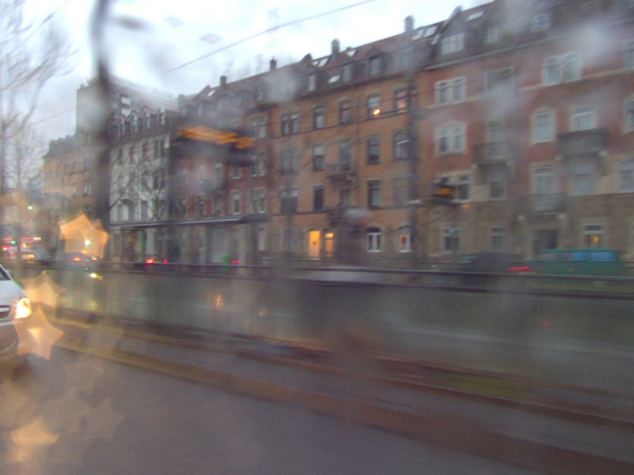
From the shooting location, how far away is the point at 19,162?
35.3 metres

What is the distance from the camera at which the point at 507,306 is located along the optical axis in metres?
13.5

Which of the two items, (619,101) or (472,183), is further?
(472,183)

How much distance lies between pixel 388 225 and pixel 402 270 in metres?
3.58

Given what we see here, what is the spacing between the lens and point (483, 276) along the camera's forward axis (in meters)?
17.1

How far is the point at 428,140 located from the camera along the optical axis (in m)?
40.0

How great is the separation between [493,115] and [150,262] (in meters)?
34.1

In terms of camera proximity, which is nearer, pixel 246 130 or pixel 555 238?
pixel 246 130

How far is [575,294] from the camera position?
15.7m

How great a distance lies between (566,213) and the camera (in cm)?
3423

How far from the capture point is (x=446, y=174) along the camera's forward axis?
1541 inches

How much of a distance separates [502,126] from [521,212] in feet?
19.8

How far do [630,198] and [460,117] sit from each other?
11.7 meters

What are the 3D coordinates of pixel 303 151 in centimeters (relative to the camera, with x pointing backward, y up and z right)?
(-1983, 315, -54)

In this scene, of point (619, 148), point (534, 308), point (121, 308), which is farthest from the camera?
point (619, 148)

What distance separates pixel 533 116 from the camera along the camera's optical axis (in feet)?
118

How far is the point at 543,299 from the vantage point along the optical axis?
13293 mm

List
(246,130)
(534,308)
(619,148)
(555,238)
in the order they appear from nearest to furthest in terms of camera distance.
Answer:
1. (246,130)
2. (534,308)
3. (619,148)
4. (555,238)

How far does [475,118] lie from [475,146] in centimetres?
195

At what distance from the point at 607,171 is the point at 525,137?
5.24 m

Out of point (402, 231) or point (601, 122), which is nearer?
point (601, 122)

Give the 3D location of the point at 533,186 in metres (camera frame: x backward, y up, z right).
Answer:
(-35.74, 3.22, 13.90)

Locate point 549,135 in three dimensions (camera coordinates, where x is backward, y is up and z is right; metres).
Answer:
(-35.67, 6.42, 14.92)
